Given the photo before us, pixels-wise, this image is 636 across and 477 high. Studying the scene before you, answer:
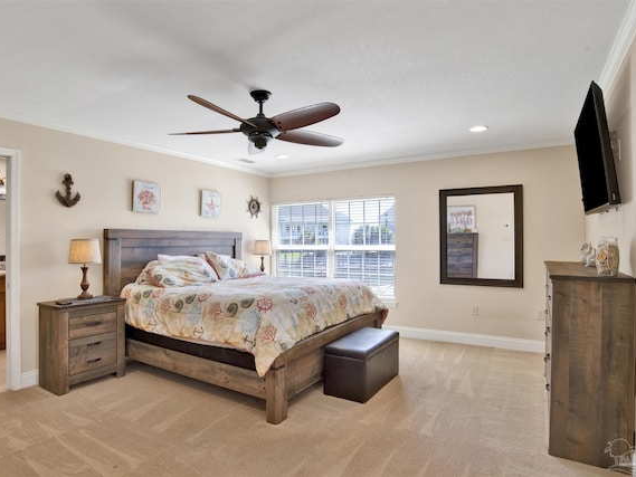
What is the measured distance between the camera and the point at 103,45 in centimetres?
219

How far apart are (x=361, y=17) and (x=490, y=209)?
3442mm

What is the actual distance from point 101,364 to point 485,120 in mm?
4235

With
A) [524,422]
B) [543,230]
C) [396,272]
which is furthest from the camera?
[396,272]

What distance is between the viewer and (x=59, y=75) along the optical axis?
102 inches

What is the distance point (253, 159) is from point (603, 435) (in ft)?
14.9

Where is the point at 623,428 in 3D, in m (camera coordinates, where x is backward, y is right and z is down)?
(-2.14, 1.66, 1.04)

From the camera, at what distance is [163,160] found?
4.69 meters

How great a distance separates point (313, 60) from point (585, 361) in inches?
93.7

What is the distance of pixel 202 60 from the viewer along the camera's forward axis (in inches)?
94.4

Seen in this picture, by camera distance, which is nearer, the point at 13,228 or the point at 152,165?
the point at 13,228

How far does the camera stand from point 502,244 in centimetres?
468

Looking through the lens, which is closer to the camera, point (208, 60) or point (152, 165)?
point (208, 60)

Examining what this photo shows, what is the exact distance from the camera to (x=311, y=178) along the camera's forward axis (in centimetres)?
607

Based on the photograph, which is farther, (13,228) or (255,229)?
(255,229)

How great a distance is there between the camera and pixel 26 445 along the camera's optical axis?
2.42 meters

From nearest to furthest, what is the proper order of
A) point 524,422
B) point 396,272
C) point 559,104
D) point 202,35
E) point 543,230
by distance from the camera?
1. point 202,35
2. point 524,422
3. point 559,104
4. point 543,230
5. point 396,272

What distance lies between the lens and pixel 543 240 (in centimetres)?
448

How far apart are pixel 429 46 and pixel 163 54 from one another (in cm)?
158

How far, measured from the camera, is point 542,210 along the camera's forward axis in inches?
177

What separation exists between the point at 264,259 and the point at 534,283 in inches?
150

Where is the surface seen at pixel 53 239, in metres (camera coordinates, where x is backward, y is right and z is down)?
(-3.60, -2.51, 0.01)

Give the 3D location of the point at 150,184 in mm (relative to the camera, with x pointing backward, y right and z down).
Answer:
(-4477, -1966, -628)
